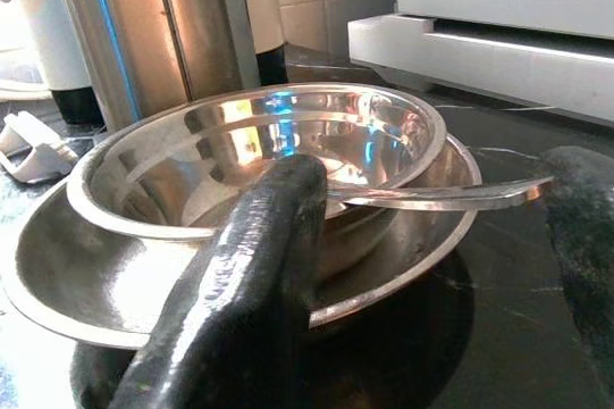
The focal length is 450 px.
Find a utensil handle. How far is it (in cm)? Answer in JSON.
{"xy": [258, 285], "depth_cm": 5.8}
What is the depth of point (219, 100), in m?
0.224
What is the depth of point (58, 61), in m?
0.335
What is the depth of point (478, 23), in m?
0.422
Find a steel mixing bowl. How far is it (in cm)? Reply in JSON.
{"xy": [165, 177], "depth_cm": 19.9}
